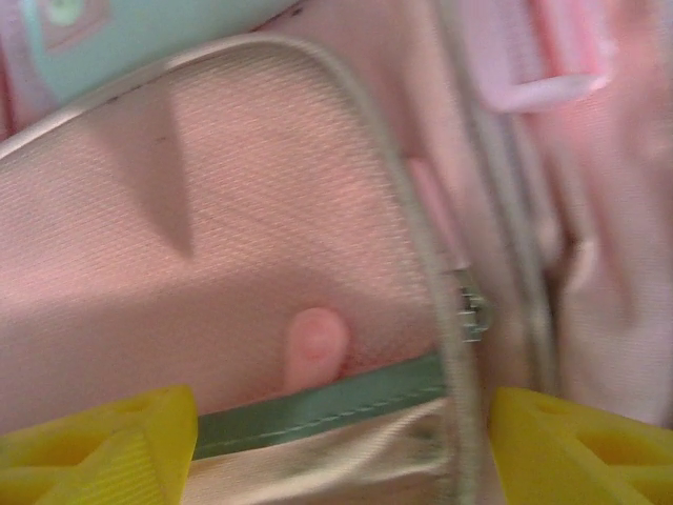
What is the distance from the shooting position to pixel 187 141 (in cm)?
11.1

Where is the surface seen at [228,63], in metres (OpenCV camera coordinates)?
(-0.027, -0.050, 0.107)

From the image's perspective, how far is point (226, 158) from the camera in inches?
4.27

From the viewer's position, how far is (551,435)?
6.9 cm

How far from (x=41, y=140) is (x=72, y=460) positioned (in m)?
0.10

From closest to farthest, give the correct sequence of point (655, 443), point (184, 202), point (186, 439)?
point (655, 443) → point (186, 439) → point (184, 202)

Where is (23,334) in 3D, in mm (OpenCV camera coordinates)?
(-94, 24, 124)

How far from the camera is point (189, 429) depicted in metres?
0.09

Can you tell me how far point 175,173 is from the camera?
112 millimetres

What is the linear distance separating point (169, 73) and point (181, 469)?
0.10m

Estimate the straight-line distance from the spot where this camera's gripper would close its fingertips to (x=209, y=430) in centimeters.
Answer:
3.4

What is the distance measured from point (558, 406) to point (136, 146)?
12.0 centimetres

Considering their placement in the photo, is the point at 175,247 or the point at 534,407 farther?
the point at 175,247

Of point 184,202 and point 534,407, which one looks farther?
point 184,202

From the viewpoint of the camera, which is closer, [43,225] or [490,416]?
[490,416]

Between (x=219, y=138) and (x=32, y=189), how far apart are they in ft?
0.21

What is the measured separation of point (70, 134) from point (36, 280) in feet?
0.15

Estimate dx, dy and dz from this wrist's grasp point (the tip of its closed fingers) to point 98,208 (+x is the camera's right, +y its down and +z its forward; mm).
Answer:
(-69, -47, 24)

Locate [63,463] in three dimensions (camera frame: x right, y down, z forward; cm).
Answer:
(-4.6, 3.5, 7.0)

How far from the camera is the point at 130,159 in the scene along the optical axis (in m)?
0.12

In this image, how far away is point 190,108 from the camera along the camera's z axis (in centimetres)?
11.1

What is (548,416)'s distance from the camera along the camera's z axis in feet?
0.24

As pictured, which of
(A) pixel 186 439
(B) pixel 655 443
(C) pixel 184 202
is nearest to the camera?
(B) pixel 655 443

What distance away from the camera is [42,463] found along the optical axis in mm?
67

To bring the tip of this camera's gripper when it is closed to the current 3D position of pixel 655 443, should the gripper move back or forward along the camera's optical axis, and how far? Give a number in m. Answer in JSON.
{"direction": "back", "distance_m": 0.027}

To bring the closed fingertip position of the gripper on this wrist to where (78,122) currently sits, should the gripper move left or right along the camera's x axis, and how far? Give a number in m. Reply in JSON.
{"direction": "left", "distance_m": 0.076}
